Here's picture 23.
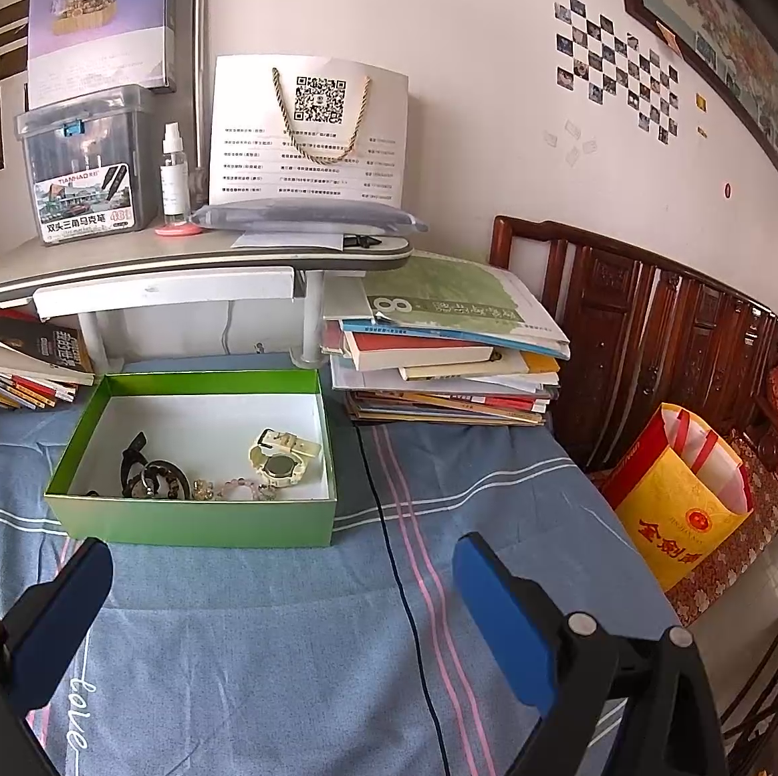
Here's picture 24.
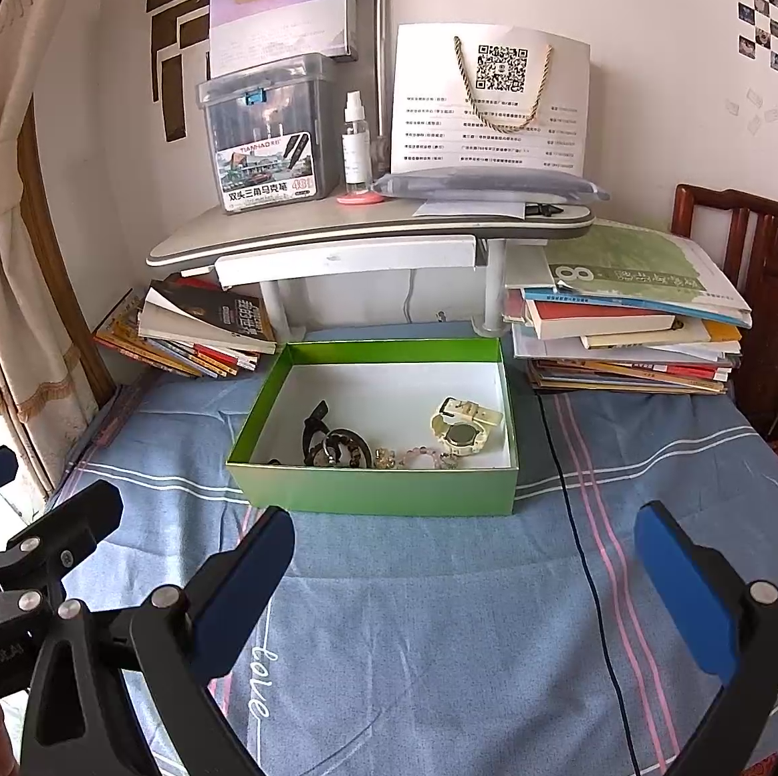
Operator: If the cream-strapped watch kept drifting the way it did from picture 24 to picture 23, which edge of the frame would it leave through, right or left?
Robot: left
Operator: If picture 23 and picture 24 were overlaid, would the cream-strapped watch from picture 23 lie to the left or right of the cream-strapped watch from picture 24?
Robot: left
